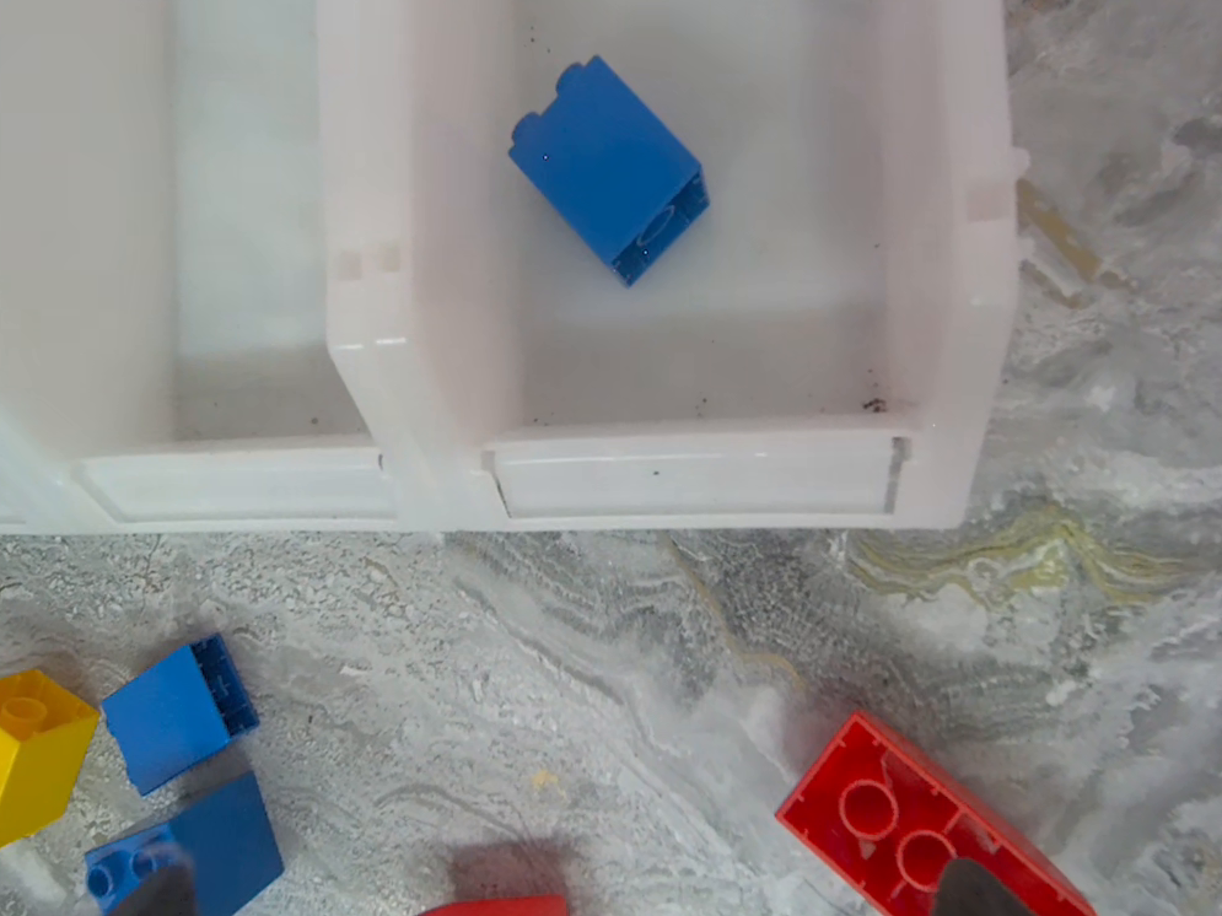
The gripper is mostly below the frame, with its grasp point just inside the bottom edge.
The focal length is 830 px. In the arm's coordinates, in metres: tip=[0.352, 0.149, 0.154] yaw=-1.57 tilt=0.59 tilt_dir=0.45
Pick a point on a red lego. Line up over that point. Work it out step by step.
Red lego: at (883, 812)
Going straight down, the gripper lands at: (692, 663)
Offset right in the picture ~ 0.047 m
Offset up in the picture ~ -0.027 m
Picture right, in the arm's axes = (cos(yaw), sin(yaw)) = (cos(-1.57), sin(-1.57)) = (0.001, -1.000)
Picture up, in the arm's axes = (-sin(yaw), cos(yaw)) = (1.000, 0.001)
Move = offset right * picture right + offset up * picture up = 0.047 * (0.001, -1.000) + (-0.027) * (1.000, 0.001) = (-0.027, -0.047) m
New position = tip + move = (0.352, 0.149) + (-0.027, -0.047) = (0.325, 0.102) m
Length of the move = sqrt((-0.027)**2 + (-0.047)**2) = 0.054 m
Lined up before the move (within 0.02 m)? 0.054 >= 0.02, so no
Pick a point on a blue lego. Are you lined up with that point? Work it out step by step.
Blue lego: at (596, 152)
Going straight down, the gripper lands at: (692, 663)
Offset right in the picture ~ -0.017 m
Offset up in the picture ~ 0.123 m
Picture right, in the arm's axes = (cos(yaw), sin(yaw)) = (cos(-1.57), sin(-1.57)) = (0.001, -1.000)
Picture up, in the arm's axes = (-sin(yaw), cos(yaw)) = (1.000, 0.001)
Move = offset right * picture right + offset up * picture up = -0.017 * (0.001, -1.000) + 0.123 * (1.000, 0.001) = (0.123, 0.017) m
New position = tip + move = (0.352, 0.149) + (0.123, 0.017) = (0.475, 0.166) m
Length of the move = sqrt(0.123**2 + 0.017**2) = 0.124 m
Lined up (within 0.02 m)? 0.124 >= 0.02, so no
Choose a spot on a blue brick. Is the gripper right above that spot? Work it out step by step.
Blue brick: at (178, 710)
Going straight down, the gripper lands at: (692, 663)
Offset right in the picture ~ -0.157 m
Offset up in the picture ~ -0.018 m
Picture right, in the arm's axes = (cos(yaw), sin(yaw)) = (cos(-1.57), sin(-1.57)) = (0.001, -1.000)
Picture up, in the arm's axes = (-sin(yaw), cos(yaw)) = (1.000, 0.001)
Move = offset right * picture right + offset up * picture up = -0.157 * (0.001, -1.000) + (-0.018) * (1.000, 0.001) = (-0.018, 0.157) m
New position = tip + move = (0.352, 0.149) + (-0.018, 0.157) = (0.334, 0.306) m
Length of the move = sqrt((-0.018)**2 + 0.157**2) = 0.158 m
Lined up (within 0.02 m)? 0.158 >= 0.02, so no
